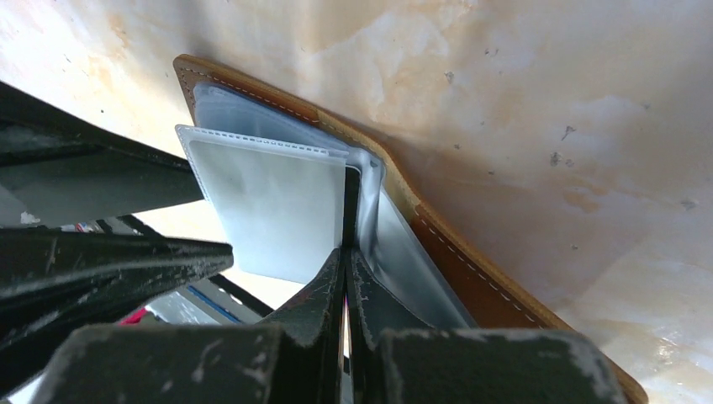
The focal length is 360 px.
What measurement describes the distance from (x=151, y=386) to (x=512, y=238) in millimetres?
93

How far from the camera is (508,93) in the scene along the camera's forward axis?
0.07 m

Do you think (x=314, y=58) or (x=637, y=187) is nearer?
(x=637, y=187)

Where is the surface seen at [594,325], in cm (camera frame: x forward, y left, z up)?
(10.5, -6.9, -3.5)

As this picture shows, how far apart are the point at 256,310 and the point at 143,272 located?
230 mm

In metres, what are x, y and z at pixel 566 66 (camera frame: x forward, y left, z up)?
(0.066, -0.038, 0.025)

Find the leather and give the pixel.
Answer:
[471,269]

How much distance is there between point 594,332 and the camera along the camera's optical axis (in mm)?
107

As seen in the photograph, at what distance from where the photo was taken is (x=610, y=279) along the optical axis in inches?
3.58

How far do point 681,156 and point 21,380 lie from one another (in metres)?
0.17

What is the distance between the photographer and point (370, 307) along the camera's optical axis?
8.7 cm

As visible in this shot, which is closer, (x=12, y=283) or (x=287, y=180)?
(x=12, y=283)

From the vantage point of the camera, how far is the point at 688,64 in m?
0.06

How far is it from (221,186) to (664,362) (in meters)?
0.14

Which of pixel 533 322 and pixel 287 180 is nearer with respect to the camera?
pixel 533 322

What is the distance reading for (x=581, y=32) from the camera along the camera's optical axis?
0.06 m

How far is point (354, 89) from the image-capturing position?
0.10 meters

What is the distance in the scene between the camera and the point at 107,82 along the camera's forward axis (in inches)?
6.96
